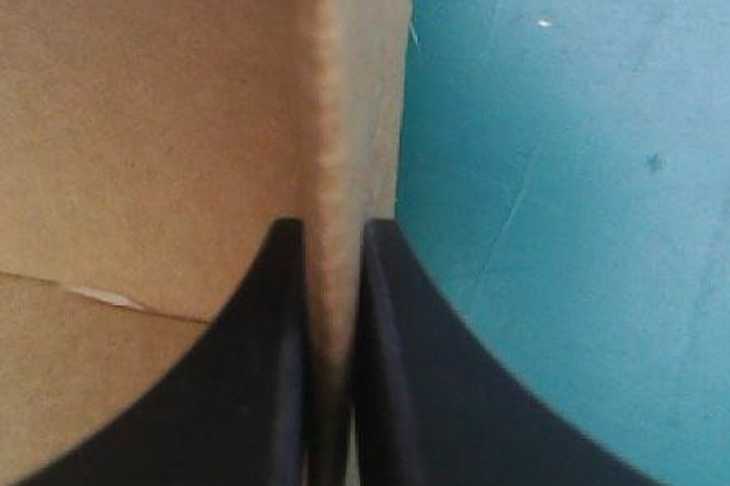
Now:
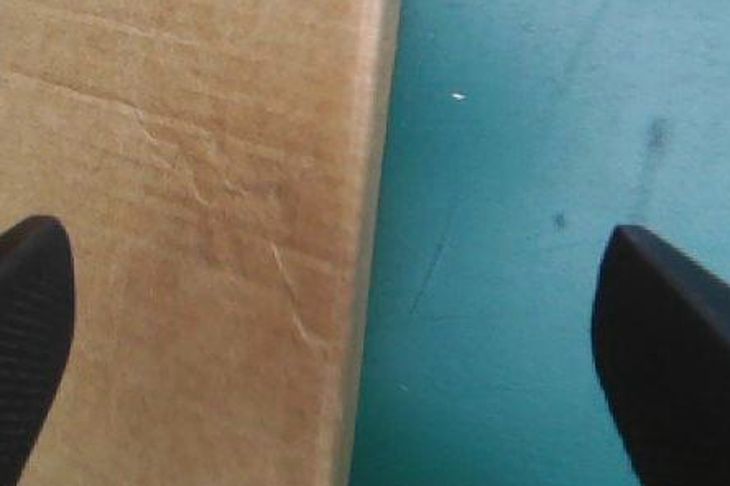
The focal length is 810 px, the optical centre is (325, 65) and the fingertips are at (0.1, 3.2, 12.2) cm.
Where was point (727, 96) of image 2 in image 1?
out of view
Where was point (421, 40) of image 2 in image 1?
out of view
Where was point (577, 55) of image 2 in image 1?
out of view
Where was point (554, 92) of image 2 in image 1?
[652, 19]
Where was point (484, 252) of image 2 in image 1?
[564, 199]
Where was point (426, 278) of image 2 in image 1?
[498, 227]
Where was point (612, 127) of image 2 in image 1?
[717, 57]
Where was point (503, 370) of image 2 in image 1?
[582, 330]
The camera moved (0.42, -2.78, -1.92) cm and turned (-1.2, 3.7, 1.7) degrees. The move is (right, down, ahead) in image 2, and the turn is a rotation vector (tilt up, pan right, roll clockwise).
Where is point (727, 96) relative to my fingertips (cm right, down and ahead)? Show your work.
In image 1: out of view, so can't triangulate
Depth by eye ≈ 23.9 cm
Right of the camera ≈ 11.7 cm
Down from the camera ≈ 0.9 cm
Offset = (right, down, depth) - fingertips = (11.7, 0.9, 23.9) - (0.1, 3.2, 12.2) = (11.6, -2.3, 11.7) cm
Is that point where the fingertips would close? no
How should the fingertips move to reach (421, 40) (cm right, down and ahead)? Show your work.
In image 1: out of view, so can't triangulate
Depth by eye ≈ 24.9 cm
Right of the camera = (x - centre x) × depth / focal length = (421 - 325) × 24.9 / 810 = 3.0 cm
Down from the camera = (y - centre y) × depth / focal length = (40 - 65) × 24.9 / 810 = -0.8 cm
Offset = (right, down, depth) - fingertips = (3.0, -0.8, 24.9) - (0.1, 3.2, 12.2) = (2.9, -4.0, 12.7) cm
Is that point where the fingertips would close? no
